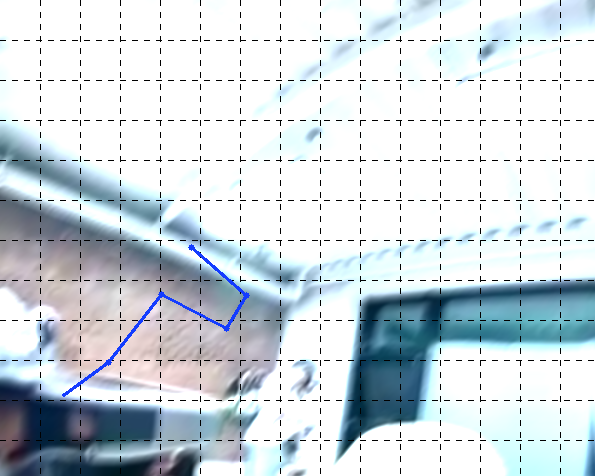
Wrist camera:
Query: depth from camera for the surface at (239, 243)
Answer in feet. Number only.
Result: 13.2
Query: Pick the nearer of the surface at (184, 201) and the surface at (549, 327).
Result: surface at (549, 327)
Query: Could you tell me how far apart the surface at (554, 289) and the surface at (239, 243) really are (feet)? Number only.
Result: 10.8
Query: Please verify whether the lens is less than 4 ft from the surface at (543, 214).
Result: Nope
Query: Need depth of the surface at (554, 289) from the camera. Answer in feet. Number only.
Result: 7.4
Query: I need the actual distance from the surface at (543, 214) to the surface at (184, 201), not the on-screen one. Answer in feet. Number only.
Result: 9.2
